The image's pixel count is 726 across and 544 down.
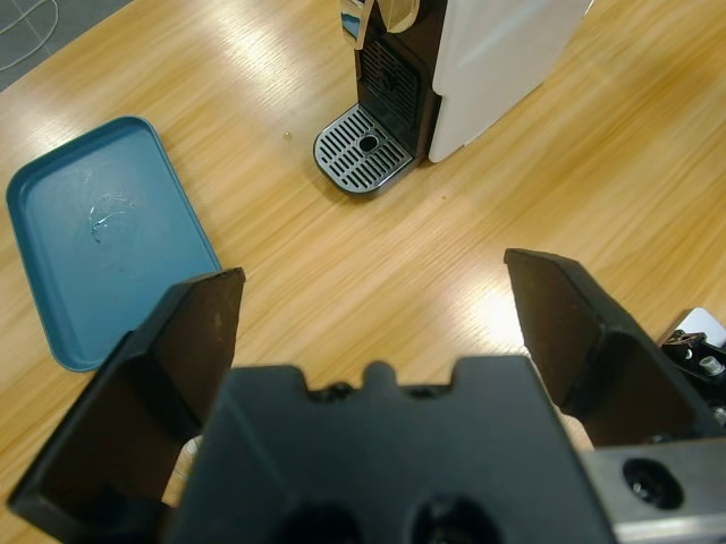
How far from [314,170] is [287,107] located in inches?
3.29

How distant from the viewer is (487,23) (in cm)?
21.0

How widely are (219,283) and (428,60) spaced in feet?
0.70

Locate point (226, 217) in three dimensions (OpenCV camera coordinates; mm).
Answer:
(-148, -79, 344)

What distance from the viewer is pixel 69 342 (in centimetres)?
31.7

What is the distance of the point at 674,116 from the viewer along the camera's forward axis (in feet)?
1.20

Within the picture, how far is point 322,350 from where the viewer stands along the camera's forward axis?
1.039 feet

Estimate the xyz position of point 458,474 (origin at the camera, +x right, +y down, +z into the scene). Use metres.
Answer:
(0.011, 0.023, 0.043)

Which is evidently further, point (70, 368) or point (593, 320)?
point (70, 368)

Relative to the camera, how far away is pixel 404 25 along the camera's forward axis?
0.670 feet

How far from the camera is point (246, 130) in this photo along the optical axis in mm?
364

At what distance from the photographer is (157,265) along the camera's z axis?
0.33m

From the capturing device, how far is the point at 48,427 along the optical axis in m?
0.30

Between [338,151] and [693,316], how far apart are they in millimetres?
373

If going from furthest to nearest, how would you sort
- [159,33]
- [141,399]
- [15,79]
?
[15,79]
[159,33]
[141,399]

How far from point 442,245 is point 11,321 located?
43.3 cm

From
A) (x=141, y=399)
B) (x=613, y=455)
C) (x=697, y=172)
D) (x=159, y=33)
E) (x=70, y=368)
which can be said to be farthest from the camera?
(x=159, y=33)

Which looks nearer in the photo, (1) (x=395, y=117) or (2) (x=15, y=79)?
(1) (x=395, y=117)

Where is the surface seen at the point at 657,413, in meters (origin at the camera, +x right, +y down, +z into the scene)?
(0.056, 0.023, 0.064)

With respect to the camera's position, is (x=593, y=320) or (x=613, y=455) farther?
(x=593, y=320)

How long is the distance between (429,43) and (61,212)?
389mm

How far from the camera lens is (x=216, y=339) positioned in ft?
0.33

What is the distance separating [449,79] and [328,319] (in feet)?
0.71
